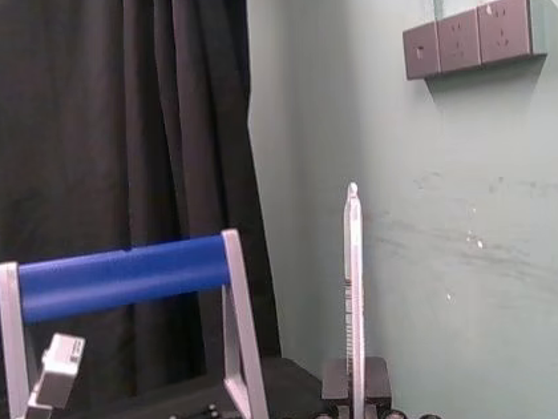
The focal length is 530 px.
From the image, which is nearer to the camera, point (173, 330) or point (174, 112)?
point (174, 112)

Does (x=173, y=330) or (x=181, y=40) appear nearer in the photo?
(x=181, y=40)

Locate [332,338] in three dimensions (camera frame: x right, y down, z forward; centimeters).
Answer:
(14.3, 33.8, 138.6)

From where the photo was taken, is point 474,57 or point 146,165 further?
point 146,165

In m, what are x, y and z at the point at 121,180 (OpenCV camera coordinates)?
(-0.375, -0.072, 1.286)

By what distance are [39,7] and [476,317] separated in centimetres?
118.2

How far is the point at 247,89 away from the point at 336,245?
43.5 centimetres

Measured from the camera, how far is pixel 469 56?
76.1 cm

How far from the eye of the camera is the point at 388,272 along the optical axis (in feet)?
3.65

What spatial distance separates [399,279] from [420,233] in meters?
0.14

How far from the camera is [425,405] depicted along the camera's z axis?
1072 millimetres

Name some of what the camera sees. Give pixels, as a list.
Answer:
- rod (355,297)

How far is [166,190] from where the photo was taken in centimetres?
123.9

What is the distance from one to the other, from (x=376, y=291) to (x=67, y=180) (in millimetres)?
786

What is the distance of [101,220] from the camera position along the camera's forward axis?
1319 mm

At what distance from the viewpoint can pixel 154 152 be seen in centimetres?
122.0

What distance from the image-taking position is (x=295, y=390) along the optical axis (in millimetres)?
851

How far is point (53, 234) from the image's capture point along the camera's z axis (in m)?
1.32
